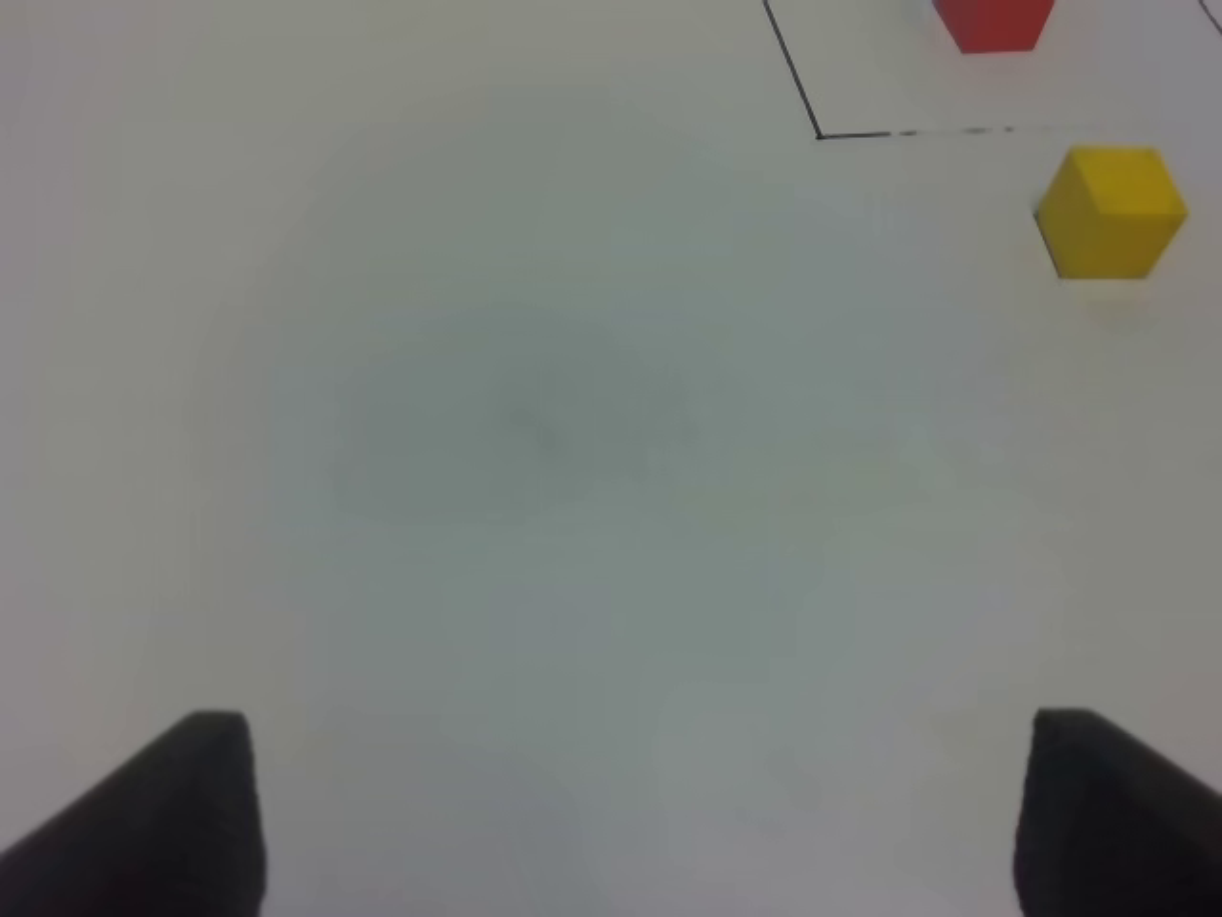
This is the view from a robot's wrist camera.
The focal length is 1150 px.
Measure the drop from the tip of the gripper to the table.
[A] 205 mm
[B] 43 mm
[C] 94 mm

A

